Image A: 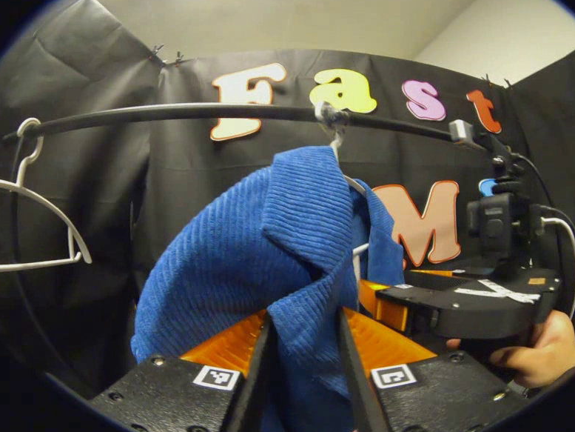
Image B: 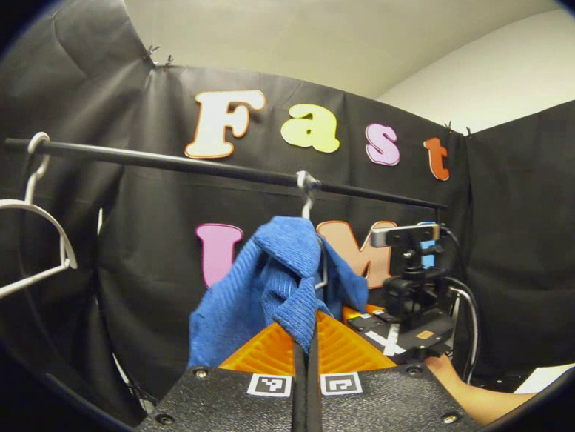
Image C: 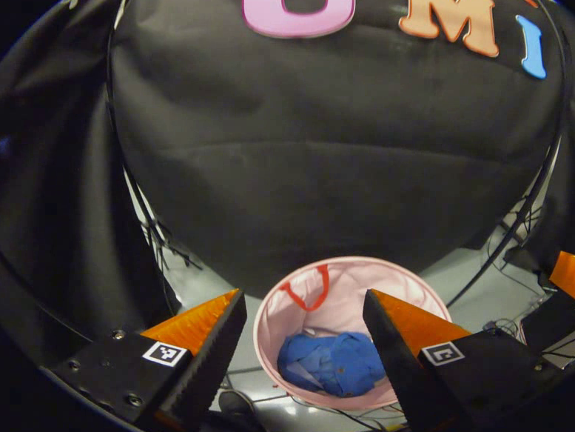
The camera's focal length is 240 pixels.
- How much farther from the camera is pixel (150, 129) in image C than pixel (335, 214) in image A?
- 381mm
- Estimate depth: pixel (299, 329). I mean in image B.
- 116mm
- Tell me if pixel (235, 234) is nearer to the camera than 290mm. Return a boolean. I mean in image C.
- false
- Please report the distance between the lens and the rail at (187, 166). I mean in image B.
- 260mm
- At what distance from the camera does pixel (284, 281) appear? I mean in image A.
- 124mm
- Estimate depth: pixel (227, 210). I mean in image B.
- 733mm
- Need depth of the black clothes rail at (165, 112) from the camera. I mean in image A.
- 186mm
